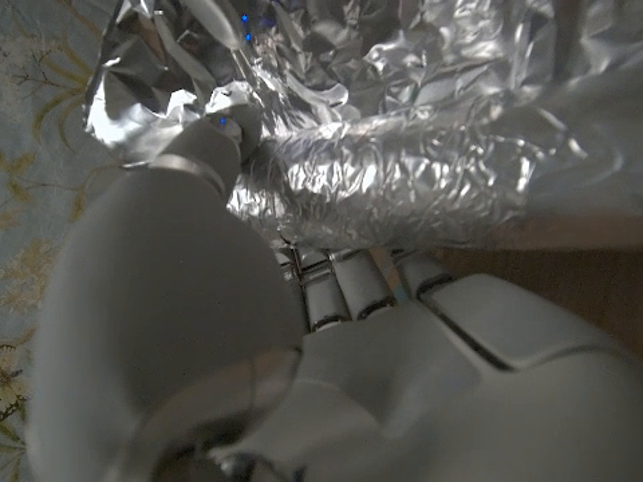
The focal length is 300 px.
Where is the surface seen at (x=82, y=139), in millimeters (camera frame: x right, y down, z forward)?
(-320, -124, 371)

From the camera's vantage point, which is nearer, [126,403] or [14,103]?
[126,403]

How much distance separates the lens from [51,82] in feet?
1.185

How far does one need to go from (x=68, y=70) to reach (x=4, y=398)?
389 mm

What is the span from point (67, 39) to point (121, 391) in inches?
21.03

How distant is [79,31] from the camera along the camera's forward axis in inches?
15.10

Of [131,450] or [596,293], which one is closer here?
[131,450]

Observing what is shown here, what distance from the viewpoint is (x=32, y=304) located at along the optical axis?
1.094ft

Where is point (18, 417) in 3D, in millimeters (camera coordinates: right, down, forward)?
(-369, 197, 323)

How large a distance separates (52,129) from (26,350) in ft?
0.846

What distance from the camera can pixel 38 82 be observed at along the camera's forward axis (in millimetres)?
354

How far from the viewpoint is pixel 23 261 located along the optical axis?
1.087 feet

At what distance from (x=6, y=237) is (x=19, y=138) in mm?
115

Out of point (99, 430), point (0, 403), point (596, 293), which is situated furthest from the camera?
point (0, 403)

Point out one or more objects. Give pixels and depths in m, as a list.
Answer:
- roll (407, 174): 0.083 m

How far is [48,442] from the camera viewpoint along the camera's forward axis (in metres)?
0.036

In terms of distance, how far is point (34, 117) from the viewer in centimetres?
34.8

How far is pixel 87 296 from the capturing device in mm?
44
